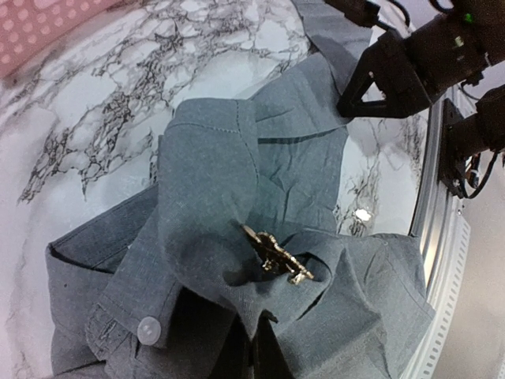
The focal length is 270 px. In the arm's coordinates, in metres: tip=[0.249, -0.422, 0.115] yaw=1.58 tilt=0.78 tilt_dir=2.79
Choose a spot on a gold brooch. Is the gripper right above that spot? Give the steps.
Gold brooch: at (279, 262)
Going straight down, the gripper lands at: (205, 294)
Error right in the picture ~ 0.010 m
Error up in the picture ~ 0.025 m
Picture right, in the arm's axes = (cos(yaw), sin(yaw)) = (cos(1.58), sin(1.58)) = (-0.009, 1.000)
Picture up, in the arm's axes = (-sin(yaw), cos(yaw)) = (-1.000, -0.009)
Move = error right * picture right + error up * picture up = 0.010 * (-0.009, 1.000) + 0.025 * (-1.000, -0.009) = (-0.025, 0.010) m
Goal = tip + move = (0.249, -0.422) + (-0.025, 0.010) = (0.224, -0.412) m
Length of the move = sqrt((-0.025)**2 + 0.010**2) = 0.027 m
Lined up (within 0.02 m)? 0.027 >= 0.02, so no
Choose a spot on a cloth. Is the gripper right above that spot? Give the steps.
Cloth: at (169, 257)
Going straight down, the gripper lands at: (205, 294)
Error right in the picture ~ -0.031 m
Error up in the picture ~ 0.025 m
Picture right, in the arm's axes = (cos(yaw), sin(yaw)) = (cos(1.58), sin(1.58)) = (-0.009, 1.000)
Picture up, in the arm's axes = (-sin(yaw), cos(yaw)) = (-1.000, -0.009)
Move = error right * picture right + error up * picture up = -0.031 * (-0.009, 1.000) + 0.025 * (-1.000, -0.009) = (-0.025, -0.031) m
Goal = tip + move = (0.249, -0.422) + (-0.025, -0.031) = (0.224, -0.453) m
Length of the move = sqrt((-0.025)**2 + (-0.031)**2) = 0.040 m
Lined up (within 0.02 m)? 0.040 >= 0.02, so no
